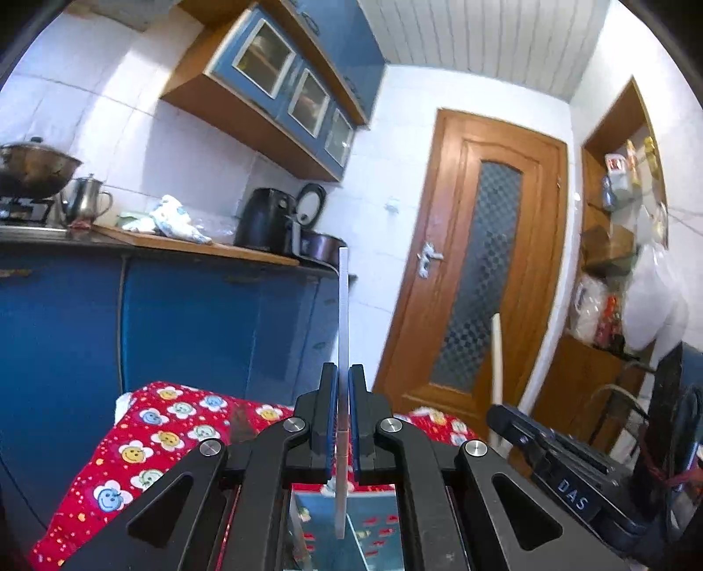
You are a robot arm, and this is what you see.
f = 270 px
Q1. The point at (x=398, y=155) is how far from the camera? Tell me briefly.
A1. Approximately 1431 mm.

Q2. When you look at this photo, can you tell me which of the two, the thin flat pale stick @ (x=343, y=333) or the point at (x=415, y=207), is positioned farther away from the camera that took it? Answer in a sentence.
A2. The point at (x=415, y=207) is deeper.

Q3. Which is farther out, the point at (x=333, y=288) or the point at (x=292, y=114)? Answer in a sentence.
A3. The farther one is the point at (x=333, y=288).

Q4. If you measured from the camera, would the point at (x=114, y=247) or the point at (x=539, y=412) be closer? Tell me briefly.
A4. Should be the point at (x=114, y=247).

